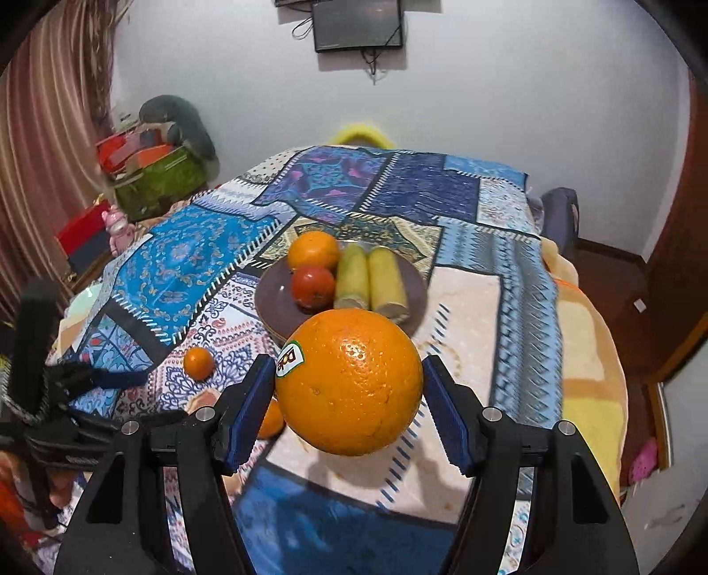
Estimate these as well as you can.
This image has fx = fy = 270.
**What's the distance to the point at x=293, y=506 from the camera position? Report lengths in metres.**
0.157 m.

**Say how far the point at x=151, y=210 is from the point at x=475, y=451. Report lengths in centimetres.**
It comes to 167.2 cm.

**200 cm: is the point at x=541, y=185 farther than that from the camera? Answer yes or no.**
No.

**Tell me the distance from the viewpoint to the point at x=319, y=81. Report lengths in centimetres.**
The camera is 101.9 cm from the point at x=319, y=81.

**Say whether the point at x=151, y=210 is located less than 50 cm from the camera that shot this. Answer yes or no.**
No.

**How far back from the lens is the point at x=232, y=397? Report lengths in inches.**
Estimated at 3.3 in.

